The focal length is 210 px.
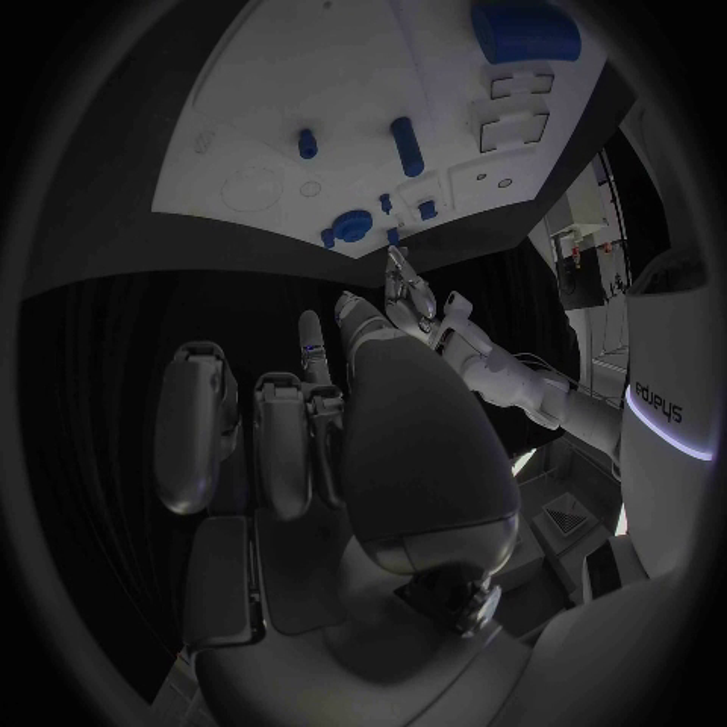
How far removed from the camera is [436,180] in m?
0.201

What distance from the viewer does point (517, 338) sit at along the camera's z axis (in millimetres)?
1024

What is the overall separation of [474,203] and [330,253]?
0.280m

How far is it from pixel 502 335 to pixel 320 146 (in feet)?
4.205

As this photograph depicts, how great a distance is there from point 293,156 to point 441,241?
426mm

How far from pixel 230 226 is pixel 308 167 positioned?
0.414ft

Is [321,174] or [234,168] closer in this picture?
[234,168]

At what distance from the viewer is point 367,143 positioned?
129mm

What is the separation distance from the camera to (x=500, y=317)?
1032 mm

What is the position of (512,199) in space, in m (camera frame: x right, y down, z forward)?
(0.260, -0.222, 0.241)

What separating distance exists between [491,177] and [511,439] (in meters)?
1.291

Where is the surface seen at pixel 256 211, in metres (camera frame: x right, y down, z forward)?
(-0.118, -0.141, 0.192)

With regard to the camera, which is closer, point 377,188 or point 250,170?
point 250,170

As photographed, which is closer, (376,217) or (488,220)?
(376,217)

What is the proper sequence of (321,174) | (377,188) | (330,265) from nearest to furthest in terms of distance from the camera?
(321,174), (377,188), (330,265)

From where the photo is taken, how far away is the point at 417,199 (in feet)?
0.778

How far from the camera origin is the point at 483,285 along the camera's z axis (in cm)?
102.7

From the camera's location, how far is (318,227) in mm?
273

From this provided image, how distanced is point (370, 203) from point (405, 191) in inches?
1.98

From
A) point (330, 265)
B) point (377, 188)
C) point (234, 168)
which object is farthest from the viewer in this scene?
point (330, 265)

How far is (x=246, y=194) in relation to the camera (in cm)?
15.9

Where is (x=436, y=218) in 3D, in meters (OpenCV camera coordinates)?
(0.141, -0.209, 0.316)

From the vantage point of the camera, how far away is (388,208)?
0.234 metres
